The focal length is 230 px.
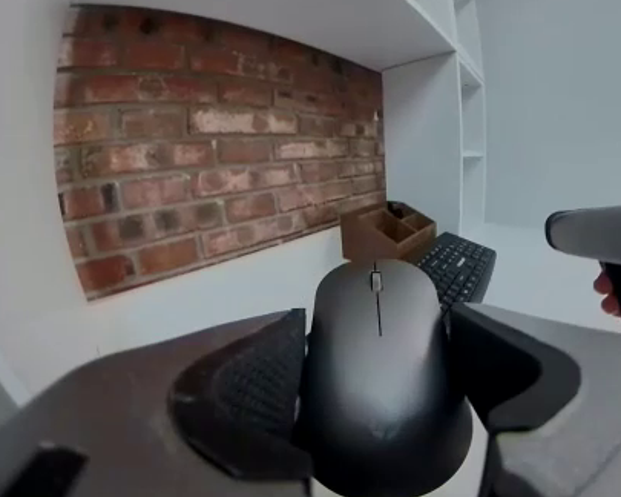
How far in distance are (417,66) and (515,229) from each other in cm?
60.0

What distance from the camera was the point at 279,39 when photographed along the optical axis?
15.95 inches

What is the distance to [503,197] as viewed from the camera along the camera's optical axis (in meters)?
0.585

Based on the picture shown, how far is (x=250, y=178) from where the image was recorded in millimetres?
480

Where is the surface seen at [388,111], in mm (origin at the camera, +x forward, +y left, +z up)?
(535, -202, 376)

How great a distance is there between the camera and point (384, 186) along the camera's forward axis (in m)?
0.757

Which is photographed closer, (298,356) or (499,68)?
(298,356)

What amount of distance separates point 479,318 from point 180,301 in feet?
1.390

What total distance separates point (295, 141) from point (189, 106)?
0.788ft

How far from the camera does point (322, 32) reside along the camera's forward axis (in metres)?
0.331

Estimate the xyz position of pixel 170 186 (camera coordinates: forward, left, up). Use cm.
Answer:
(39.8, 25.4, 9.9)

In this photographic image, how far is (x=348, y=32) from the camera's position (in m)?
0.325

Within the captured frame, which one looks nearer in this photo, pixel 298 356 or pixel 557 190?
pixel 298 356

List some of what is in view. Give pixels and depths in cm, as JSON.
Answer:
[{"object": "dark grey computer mouse", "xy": [381, 375], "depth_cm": 8.0}]

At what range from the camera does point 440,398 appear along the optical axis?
2.89 inches

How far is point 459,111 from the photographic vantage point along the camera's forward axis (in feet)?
1.271

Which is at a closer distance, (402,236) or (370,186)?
(402,236)

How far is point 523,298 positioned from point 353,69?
0.720 meters
